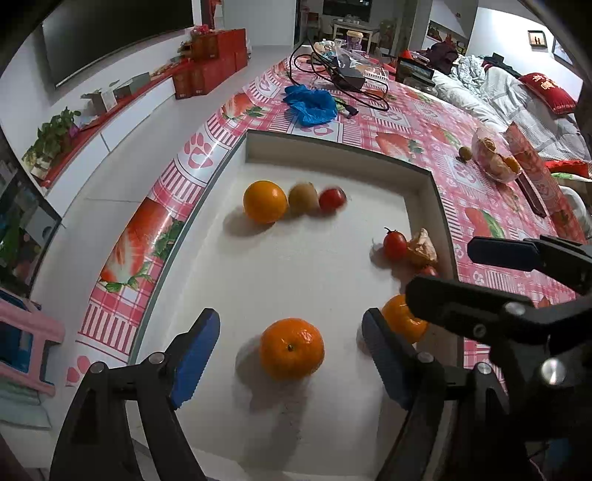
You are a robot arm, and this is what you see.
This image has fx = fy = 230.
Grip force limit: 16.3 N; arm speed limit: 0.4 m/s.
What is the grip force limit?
The grip force limit is 16.3 N.
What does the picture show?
A black gripper is held over a white tray of small fruits and tomatoes on a patterned tablecloth in a home.
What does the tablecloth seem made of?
Printed plastic or vinyl
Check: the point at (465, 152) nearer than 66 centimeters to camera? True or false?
True.
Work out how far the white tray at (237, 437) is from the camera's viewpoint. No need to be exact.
11 centimeters.
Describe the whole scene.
A shallow white tray with a dark rim sits on a table with a pink and white strawberry-patterned tablecloth, holding oranges, small tomatoes and a few brownish items. Black gripper fingers reach in from the bottom and right. Behind it are black cables, a blue crumpled item, a plastic container of food, a TV and a bed or couch with a red pillow.
